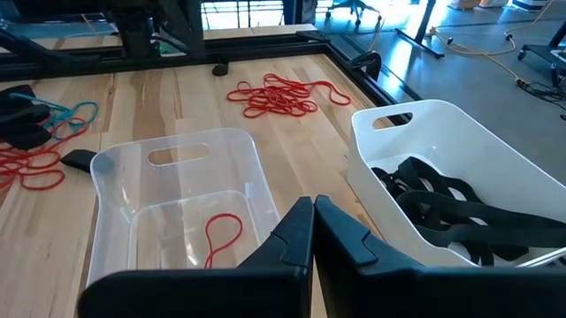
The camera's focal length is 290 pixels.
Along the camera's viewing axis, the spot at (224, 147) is 0.292 metres out.
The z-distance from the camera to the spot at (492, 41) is 3.264 metres.
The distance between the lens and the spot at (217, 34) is 0.651 metres.
